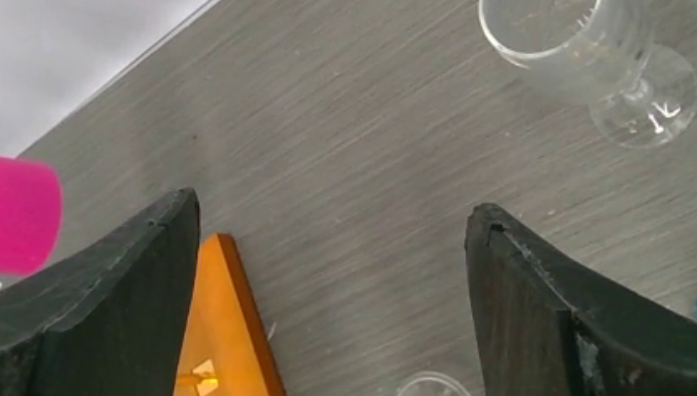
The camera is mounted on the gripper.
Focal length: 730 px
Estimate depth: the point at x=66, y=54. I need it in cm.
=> 75.6 cm
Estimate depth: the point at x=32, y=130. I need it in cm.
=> 86.1 cm
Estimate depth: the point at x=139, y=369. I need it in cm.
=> 11.0 cm
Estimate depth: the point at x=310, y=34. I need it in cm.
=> 63.0 cm
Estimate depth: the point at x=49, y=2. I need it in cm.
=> 67.8 cm
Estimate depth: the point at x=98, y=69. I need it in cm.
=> 78.4 cm
